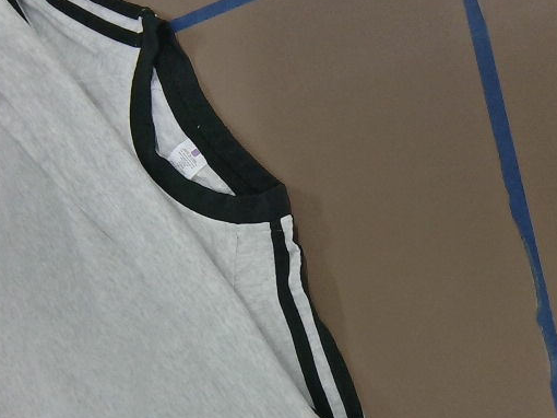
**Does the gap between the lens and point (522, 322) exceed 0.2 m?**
Yes

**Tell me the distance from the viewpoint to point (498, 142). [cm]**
Point (498, 142) sits about 30.4 cm away.

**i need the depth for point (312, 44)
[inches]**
Close to 13.7 in.

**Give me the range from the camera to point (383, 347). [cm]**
I'd say 33.2 cm.

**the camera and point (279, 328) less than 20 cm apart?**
No

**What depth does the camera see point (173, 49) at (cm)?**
It's 38.4 cm away.

